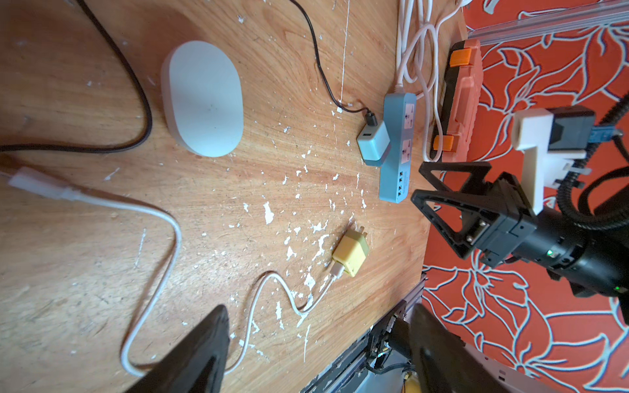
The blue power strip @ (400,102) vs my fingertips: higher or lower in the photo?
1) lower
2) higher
2
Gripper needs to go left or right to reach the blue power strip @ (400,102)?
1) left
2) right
2
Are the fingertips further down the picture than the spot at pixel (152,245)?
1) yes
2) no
1
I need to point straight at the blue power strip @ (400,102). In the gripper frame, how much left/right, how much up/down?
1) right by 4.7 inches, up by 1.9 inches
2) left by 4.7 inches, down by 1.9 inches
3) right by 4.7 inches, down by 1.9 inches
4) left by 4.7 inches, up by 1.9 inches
1
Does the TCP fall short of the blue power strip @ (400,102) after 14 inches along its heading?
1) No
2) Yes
1
